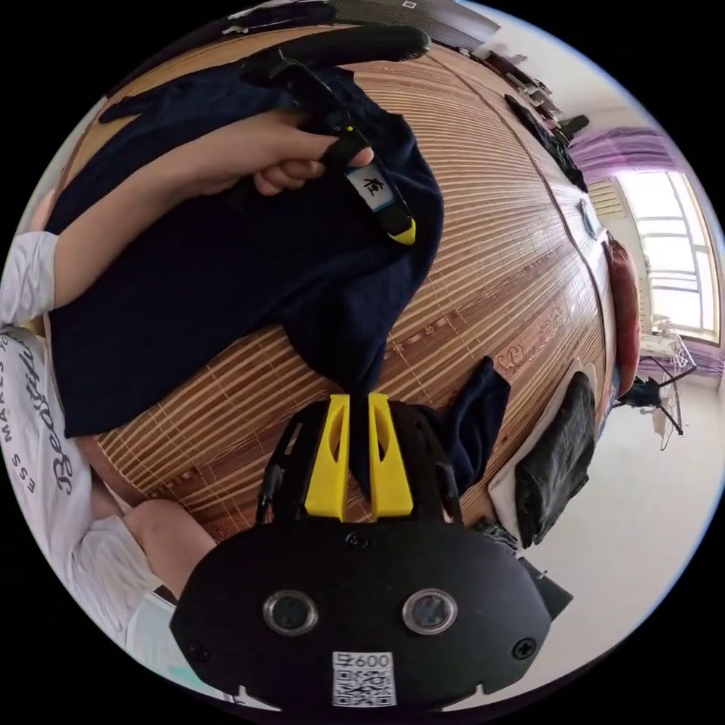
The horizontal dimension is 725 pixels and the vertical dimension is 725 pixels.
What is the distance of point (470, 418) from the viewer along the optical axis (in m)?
0.234

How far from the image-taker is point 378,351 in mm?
203

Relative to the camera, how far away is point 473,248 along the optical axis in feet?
0.833

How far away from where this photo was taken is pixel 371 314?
195 millimetres

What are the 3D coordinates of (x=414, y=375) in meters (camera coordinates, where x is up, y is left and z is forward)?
(-0.005, -0.057, 0.228)

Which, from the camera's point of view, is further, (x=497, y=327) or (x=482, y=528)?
(x=482, y=528)

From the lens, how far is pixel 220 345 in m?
0.179

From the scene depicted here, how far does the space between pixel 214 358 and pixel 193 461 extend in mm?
122

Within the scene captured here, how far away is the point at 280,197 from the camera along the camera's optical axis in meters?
0.171

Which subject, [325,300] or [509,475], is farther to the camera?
[509,475]

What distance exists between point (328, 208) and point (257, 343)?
161 mm

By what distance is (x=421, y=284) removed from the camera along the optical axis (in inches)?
8.68

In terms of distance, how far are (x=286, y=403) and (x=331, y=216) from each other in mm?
201

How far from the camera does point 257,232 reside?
0.172 metres

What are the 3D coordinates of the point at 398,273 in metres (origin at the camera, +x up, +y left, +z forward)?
(0.102, -0.037, 0.205)

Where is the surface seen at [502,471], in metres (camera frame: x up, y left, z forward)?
(-0.167, -0.234, 0.285)

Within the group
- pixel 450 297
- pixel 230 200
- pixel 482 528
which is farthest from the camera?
pixel 482 528

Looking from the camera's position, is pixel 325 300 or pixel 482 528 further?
pixel 482 528

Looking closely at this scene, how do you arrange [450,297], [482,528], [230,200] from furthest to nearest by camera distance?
[482,528] → [450,297] → [230,200]

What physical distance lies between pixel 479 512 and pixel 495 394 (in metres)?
0.240

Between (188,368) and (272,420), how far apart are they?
10.3 centimetres

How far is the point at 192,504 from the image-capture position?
0.171m

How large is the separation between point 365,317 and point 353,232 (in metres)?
0.097
